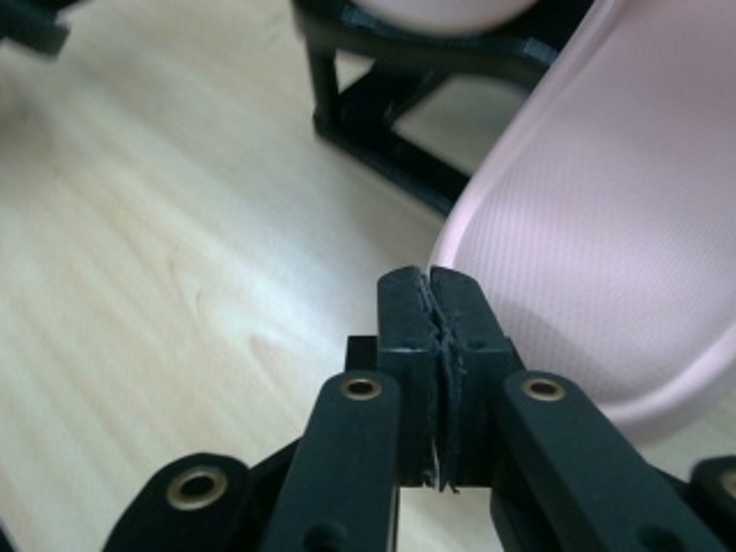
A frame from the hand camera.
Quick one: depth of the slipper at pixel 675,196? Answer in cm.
13.5 cm
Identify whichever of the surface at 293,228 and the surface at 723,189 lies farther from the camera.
the surface at 293,228
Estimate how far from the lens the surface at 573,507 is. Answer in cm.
5.0 cm
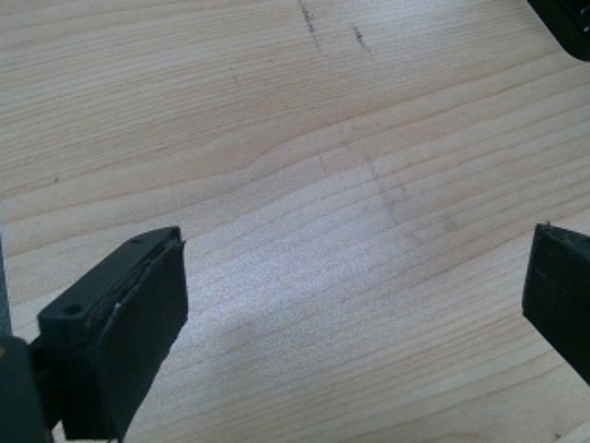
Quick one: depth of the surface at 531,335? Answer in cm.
14.3 cm
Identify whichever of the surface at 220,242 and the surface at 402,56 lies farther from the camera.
the surface at 402,56
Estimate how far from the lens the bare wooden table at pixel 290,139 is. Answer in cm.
17.1 cm
